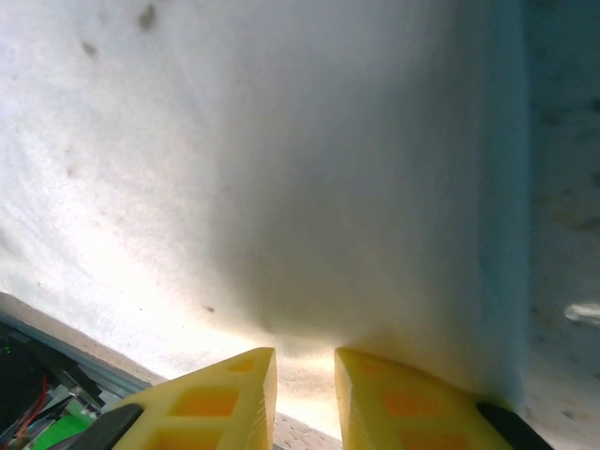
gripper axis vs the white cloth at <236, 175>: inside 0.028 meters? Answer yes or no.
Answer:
No.
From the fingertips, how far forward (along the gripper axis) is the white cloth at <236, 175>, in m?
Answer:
0.006 meters.
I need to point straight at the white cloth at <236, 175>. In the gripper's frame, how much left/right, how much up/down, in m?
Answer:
0.015 meters to the left; 0.048 meters up.
